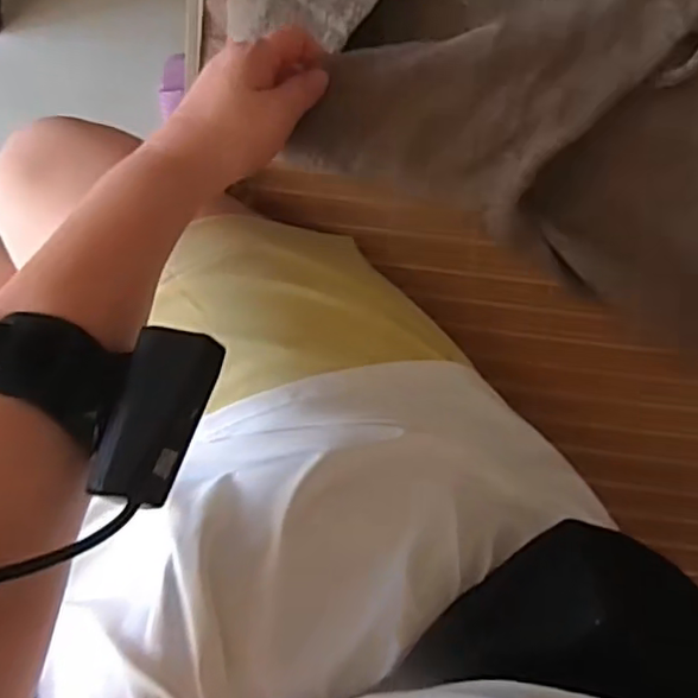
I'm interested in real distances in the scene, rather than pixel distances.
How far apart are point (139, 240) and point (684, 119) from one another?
0.36 meters

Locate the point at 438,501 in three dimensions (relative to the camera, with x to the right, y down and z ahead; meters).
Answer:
(0.047, 0.072, 0.352)

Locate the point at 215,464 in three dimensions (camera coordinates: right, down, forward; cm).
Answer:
(-7.0, 5.9, 41.1)

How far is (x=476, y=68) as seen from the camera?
40.2cm

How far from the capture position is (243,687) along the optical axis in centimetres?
30.5

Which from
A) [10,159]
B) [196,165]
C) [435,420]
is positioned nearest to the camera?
[196,165]

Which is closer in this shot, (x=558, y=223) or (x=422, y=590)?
(x=422, y=590)

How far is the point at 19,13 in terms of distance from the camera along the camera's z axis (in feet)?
3.19

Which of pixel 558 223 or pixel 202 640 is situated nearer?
pixel 202 640

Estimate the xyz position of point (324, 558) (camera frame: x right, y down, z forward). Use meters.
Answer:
(-0.008, 0.091, 0.334)

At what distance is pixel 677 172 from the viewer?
44.2cm

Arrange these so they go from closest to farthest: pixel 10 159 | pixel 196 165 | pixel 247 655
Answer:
pixel 247 655, pixel 196 165, pixel 10 159

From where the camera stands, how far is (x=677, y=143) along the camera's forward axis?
436mm

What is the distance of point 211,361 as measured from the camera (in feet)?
1.04

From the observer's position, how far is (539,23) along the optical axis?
1.329ft

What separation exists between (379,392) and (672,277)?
22.9 centimetres

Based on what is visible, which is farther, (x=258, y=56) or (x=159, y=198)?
(x=258, y=56)

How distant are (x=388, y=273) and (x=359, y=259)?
0.101 ft

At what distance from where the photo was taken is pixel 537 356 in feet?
1.68

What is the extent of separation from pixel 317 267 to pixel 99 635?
22.2 centimetres

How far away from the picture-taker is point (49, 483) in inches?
11.69

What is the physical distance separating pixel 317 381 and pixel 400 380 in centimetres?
4.8

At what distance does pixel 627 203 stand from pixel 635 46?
10.8 centimetres
